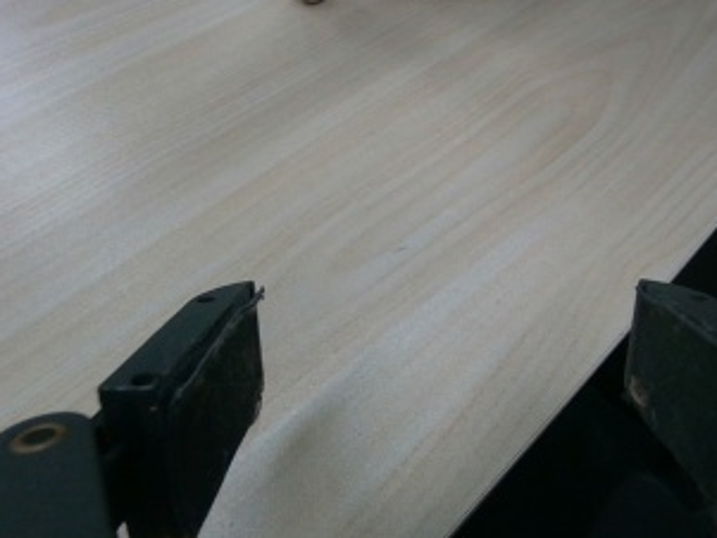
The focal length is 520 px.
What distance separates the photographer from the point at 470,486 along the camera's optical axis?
0.11m

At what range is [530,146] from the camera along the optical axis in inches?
6.53

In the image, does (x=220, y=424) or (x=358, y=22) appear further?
(x=358, y=22)

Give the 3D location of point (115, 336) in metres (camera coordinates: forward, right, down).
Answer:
(0.138, -0.062, 0.017)

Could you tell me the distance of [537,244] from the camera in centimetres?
14.4

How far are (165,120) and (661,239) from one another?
16.5 cm

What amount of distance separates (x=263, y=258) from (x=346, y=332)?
34 mm

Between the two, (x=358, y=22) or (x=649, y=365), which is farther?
(x=358, y=22)

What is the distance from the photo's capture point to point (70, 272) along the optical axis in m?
0.15

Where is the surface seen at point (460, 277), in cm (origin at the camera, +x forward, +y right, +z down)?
(14.0, 2.8, 0.2)

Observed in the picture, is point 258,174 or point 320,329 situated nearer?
point 320,329

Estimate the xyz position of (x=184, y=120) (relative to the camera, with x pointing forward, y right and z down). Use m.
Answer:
(0.184, -0.059, -0.051)

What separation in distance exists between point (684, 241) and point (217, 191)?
14.0 cm

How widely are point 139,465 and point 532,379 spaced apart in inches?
3.50

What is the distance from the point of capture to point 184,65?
201 millimetres

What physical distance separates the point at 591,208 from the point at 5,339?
6.48 inches

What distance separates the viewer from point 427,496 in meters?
0.11

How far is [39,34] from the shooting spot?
0.22m

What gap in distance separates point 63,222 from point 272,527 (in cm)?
11.0

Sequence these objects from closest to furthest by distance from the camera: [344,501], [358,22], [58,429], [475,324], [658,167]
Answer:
[58,429], [344,501], [475,324], [658,167], [358,22]

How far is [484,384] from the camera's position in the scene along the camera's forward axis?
0.402 ft

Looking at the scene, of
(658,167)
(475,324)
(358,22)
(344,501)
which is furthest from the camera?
(358,22)

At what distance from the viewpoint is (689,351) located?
75mm
